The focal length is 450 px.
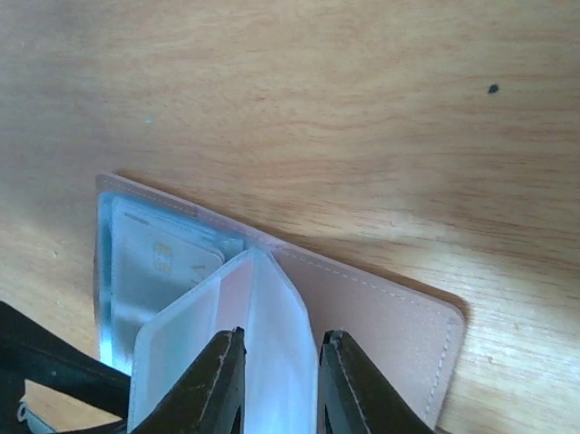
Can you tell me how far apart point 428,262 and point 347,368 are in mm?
59

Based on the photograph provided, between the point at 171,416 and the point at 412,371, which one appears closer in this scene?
the point at 171,416

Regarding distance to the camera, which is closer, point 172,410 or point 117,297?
point 172,410

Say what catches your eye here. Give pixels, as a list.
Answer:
- clear sleeve [270, 404]

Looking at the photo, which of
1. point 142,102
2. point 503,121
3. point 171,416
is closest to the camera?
point 171,416

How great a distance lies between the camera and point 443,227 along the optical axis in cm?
12.1

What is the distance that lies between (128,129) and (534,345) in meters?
0.162

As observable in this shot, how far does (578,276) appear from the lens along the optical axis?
0.106 metres

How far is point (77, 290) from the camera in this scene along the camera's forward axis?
0.238 metres

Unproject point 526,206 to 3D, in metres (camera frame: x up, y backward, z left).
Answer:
(0.003, -0.108, -0.057)

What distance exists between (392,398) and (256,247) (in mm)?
95

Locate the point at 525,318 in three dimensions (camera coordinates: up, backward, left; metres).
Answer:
(-0.025, -0.115, -0.059)

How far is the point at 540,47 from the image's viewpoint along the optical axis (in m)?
0.099

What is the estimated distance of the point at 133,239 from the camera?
176mm

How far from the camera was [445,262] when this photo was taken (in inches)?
4.84

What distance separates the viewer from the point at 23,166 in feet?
0.797

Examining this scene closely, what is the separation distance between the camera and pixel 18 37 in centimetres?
21.8

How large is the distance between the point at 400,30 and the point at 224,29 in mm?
61
